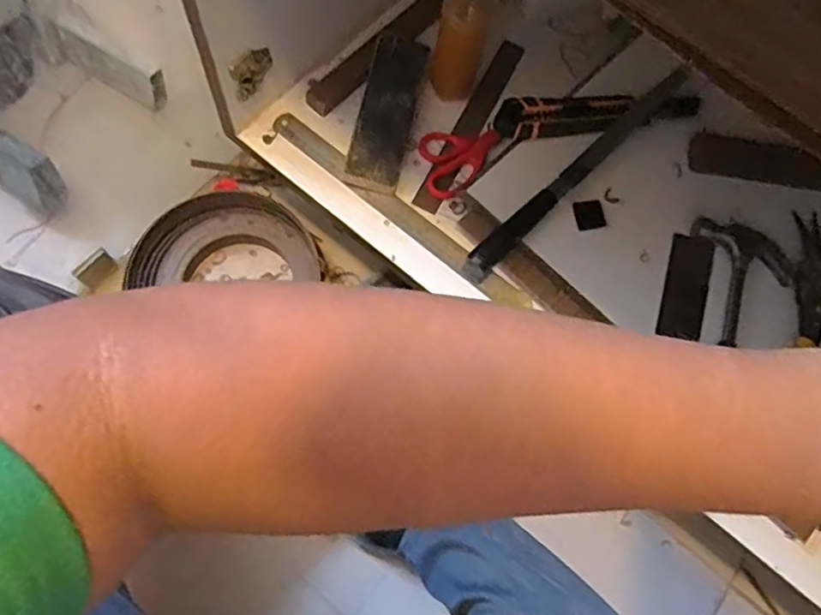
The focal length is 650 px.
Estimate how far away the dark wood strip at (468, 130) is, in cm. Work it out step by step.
Edges: (515, 43), (422, 209)
True span parallel to the image plane ≈ 21.4 cm
Apparent span = √((515 - 422)² + (209 - 43)²) = 190 px
Depth = focal length · true span / apparent span = 650 · 21.4 / 190 = 73.2 cm
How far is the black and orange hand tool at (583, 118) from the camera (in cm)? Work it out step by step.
Edges: (493, 118), (698, 113)
True span parallel to the image plane ≈ 21.5 cm
Apparent span = √((698 - 493)² + (118 - 113)²) = 205 px
Depth = focal length · true span / apparent span = 650 · 21.5 / 205 = 68.2 cm
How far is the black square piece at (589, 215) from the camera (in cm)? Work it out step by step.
Edges: (574, 217), (604, 212)
True span parallel to the image plane ≈ 3.1 cm
Apparent span = √((604 - 574)² + (217 - 212)²) = 30 px
Depth = focal length · true span / apparent span = 650 · 3.1 / 30 = 67.2 cm
